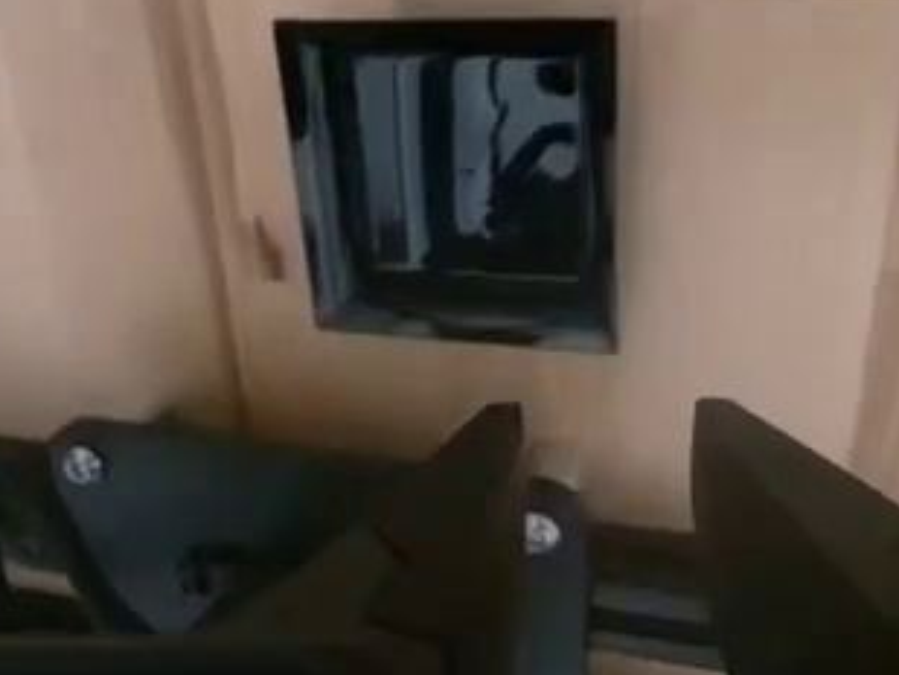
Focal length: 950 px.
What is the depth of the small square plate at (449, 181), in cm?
18.0
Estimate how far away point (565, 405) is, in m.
0.202
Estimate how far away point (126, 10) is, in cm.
18.6
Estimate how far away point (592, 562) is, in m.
0.185
